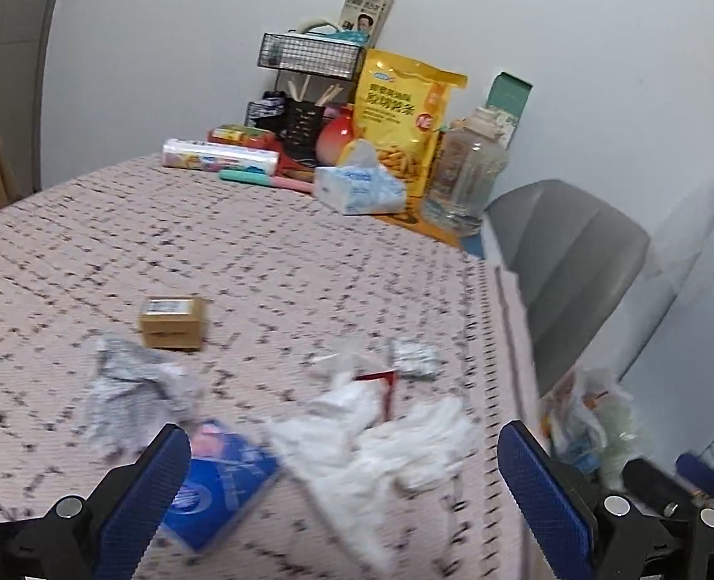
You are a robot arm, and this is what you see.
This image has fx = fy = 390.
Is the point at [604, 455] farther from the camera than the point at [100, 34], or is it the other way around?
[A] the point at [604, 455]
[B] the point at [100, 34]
B
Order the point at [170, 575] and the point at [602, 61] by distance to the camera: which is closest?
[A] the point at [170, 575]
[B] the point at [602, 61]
A
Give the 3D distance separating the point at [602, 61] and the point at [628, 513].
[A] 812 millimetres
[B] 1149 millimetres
B
